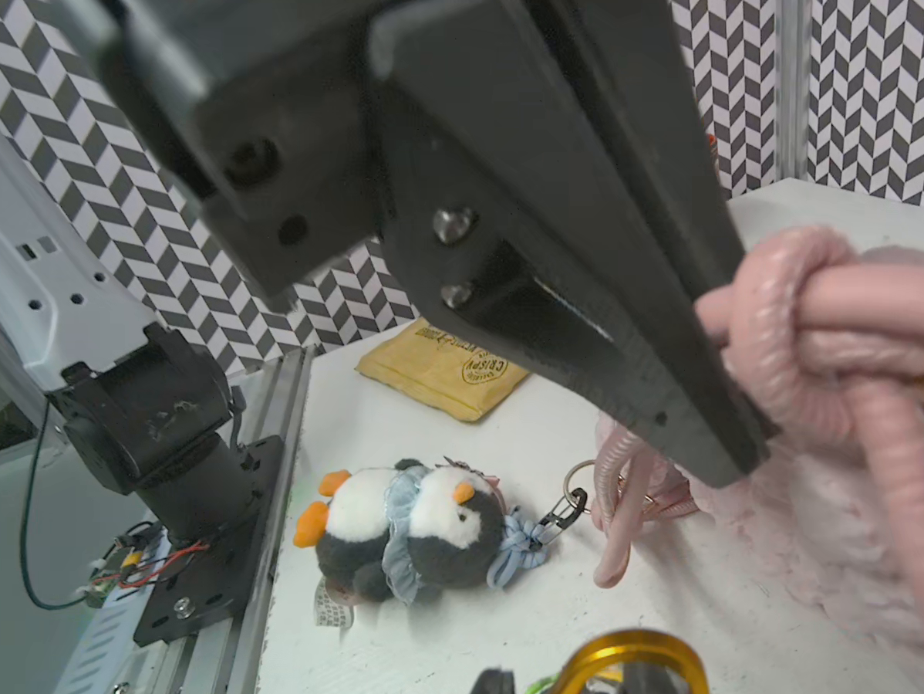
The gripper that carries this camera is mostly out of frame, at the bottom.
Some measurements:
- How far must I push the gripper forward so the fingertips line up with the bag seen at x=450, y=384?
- Roughly 332 millimeters.
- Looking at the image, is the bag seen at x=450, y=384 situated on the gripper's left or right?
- Looks like left.
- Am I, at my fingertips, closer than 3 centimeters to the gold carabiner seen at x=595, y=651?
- yes
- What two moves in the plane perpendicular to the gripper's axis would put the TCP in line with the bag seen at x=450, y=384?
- Move the gripper 62 millimeters left and 111 millimeters down.
